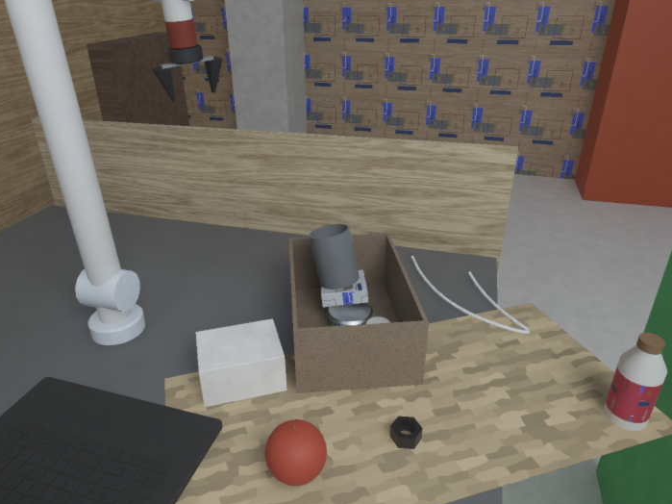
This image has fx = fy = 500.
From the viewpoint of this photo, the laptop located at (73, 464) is 65.6 cm away.
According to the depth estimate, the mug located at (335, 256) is 88.9 cm from the camera.
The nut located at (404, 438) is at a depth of 68.8 cm.
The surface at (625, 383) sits 70.5 cm from the camera.
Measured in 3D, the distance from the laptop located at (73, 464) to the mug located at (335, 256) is 49.6 cm.
